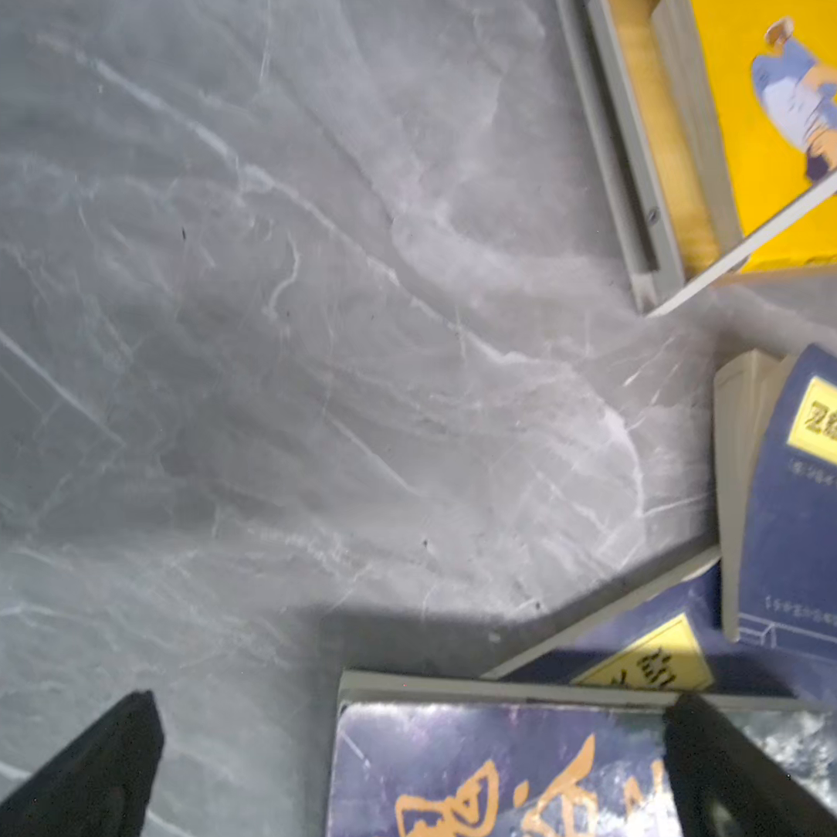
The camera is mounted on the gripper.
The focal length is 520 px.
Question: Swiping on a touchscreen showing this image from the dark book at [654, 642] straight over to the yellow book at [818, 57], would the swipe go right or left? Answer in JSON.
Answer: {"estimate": "right"}

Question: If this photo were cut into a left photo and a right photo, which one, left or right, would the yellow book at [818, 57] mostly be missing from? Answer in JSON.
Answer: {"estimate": "left"}

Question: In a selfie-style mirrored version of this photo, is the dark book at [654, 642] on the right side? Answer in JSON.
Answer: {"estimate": "no"}

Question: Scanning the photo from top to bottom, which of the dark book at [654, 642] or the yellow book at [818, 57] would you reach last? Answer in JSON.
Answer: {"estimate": "the dark book"}

